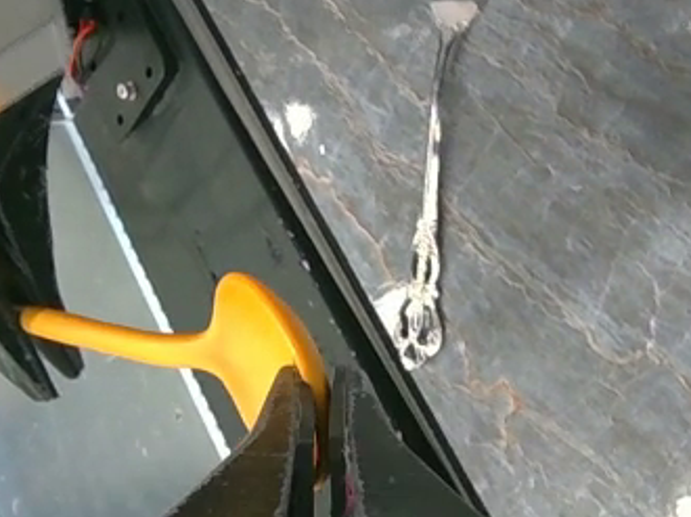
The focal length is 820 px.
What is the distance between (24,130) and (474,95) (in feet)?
0.59

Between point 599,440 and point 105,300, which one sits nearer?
point 599,440

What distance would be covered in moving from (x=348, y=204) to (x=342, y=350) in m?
0.07

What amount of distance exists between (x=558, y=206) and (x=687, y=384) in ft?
0.25

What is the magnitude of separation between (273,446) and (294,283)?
29.2 centimetres

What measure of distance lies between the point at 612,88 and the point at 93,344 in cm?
18.7

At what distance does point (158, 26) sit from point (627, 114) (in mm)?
270

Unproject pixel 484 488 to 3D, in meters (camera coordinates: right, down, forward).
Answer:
(0.057, 0.095, 0.335)

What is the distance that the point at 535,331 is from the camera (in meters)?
0.31

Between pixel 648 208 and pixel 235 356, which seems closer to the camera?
pixel 235 356

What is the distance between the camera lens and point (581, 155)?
0.29 metres

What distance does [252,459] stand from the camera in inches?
3.94

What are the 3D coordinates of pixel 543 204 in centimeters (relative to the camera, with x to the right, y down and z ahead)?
(7.2, -2.0, 29.9)

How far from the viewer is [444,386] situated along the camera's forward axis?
1.120 ft

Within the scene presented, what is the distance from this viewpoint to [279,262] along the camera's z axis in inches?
15.79

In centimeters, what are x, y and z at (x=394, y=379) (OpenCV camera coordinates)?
(2.2, 5.4, 36.4)

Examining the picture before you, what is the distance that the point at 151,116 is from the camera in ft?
1.49

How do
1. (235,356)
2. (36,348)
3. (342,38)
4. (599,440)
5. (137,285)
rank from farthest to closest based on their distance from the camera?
(137,285) > (342,38) > (599,440) > (36,348) > (235,356)

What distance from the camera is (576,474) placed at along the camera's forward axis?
304 millimetres

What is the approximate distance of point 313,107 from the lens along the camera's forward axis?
1.224 feet

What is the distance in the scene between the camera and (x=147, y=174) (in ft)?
1.52

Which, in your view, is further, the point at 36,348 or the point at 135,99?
the point at 135,99

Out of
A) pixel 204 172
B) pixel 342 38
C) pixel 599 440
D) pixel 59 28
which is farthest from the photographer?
pixel 204 172
